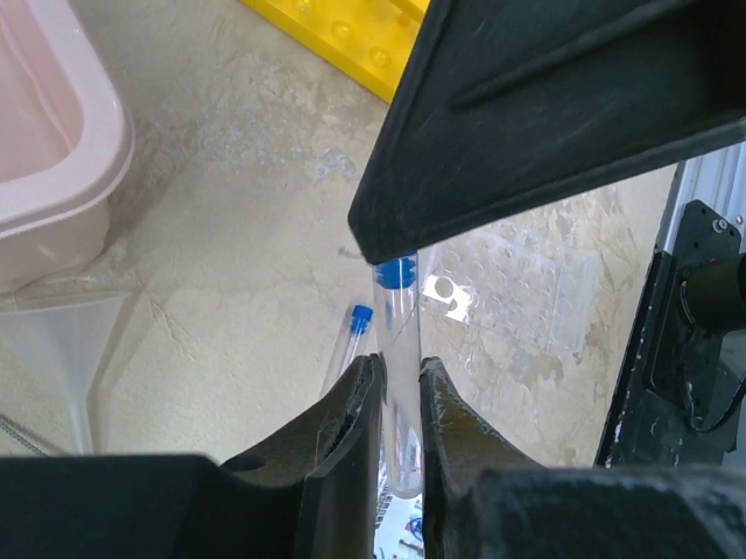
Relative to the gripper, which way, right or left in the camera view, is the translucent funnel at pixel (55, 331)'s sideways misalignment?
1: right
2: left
2: left

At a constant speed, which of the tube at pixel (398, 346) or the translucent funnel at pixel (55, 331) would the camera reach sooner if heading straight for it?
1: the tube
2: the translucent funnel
1: the tube

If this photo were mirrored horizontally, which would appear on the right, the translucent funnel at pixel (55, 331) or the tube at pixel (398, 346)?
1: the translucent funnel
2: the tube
1: the translucent funnel

